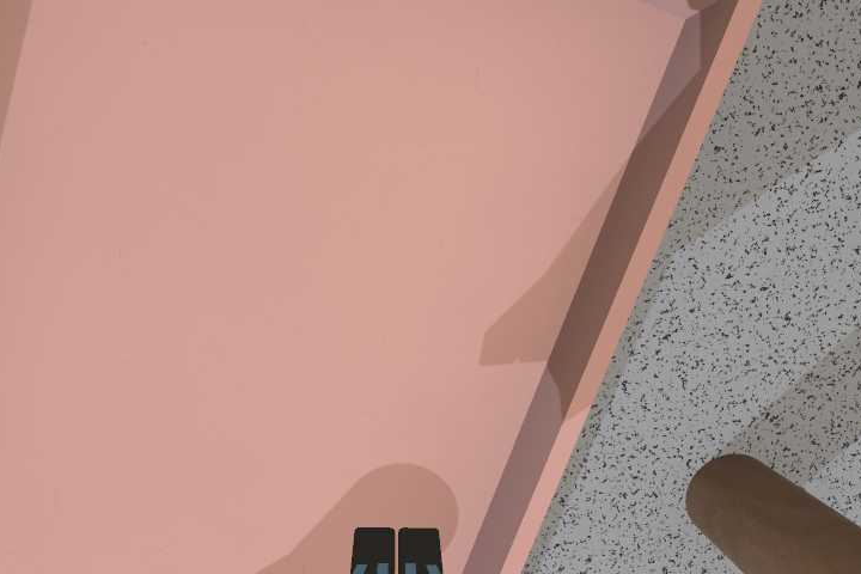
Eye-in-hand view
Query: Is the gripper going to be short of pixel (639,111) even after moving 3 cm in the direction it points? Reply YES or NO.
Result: YES
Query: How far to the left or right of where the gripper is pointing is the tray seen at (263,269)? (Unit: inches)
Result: Best guess: 1.4 in to the left.
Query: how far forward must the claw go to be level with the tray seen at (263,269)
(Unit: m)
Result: About 0.036 m along the axis.
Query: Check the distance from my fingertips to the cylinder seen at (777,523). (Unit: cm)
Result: Something like 9.3 cm.
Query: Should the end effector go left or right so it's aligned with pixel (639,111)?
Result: For pixel (639,111), it's right.
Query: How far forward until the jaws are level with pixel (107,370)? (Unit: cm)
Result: 2.9 cm from the fingertips.
